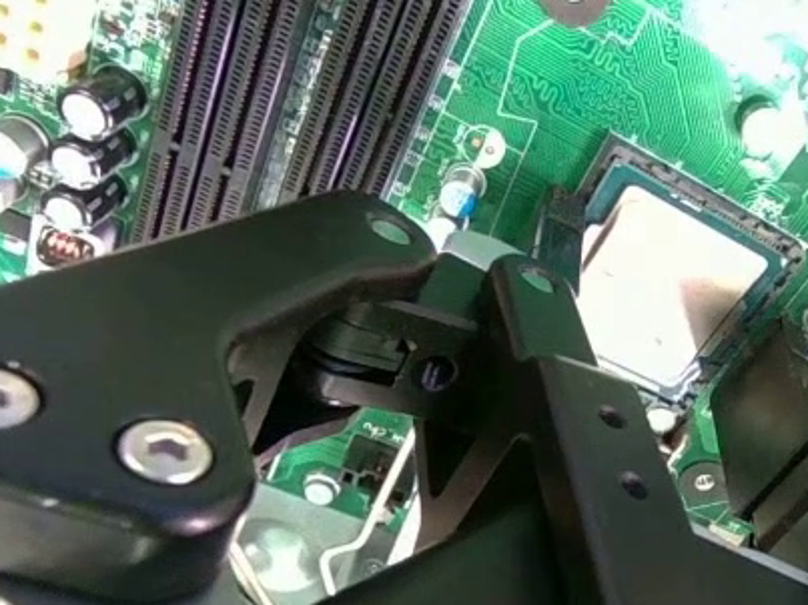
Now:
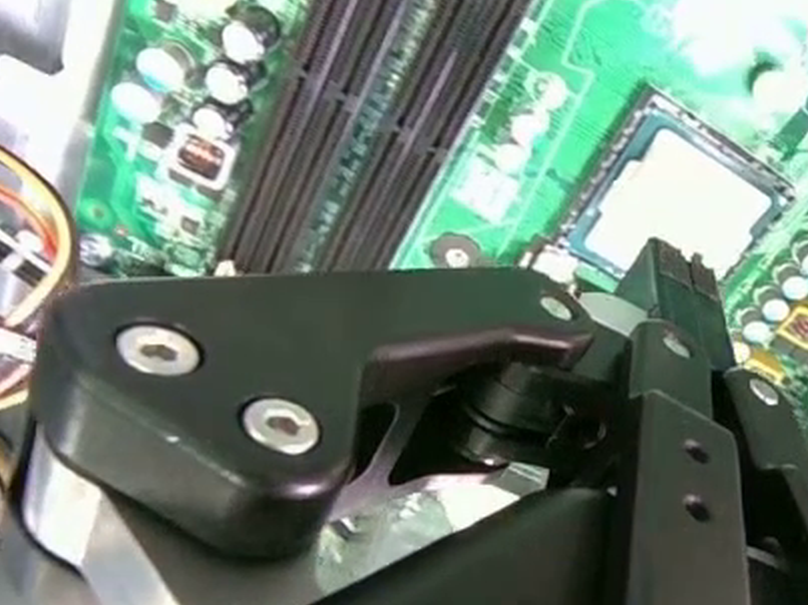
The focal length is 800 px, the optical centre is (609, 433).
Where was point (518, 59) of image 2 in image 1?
[442, 111]
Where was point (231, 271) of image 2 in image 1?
hidden
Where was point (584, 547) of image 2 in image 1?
on the gripper
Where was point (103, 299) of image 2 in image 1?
out of view
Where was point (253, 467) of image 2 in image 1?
on the gripper
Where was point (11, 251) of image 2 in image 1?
out of view
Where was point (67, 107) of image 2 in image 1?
out of view
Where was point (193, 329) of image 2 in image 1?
on the gripper
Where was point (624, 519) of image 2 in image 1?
on the gripper
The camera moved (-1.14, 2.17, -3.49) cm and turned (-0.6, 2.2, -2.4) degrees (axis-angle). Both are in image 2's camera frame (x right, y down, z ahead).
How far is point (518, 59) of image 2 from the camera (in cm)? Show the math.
Same point in image 1: (442, 111)
Lens distortion: small
With the camera's turn undone = (442, 111) rotated by (0.6, -2.2, 2.4) degrees = (423, 91)
Parallax in x = 423 - 518 = -95 px
Pixels from centre = 423 - 609 = -186 px
Depth = (focal length * move right - pixels from centre * move ahead) / parallax = (800 * (-1.14) - (-186) * (-3.49)) / (-95) = (-912 - 649.14) / (-95) = -1561.14 / (-95) = 16.4 cm
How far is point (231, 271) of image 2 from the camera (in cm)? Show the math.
Same point in image 1: hidden, so can't triangulate
Estimated depth ≈ 18.6 cm
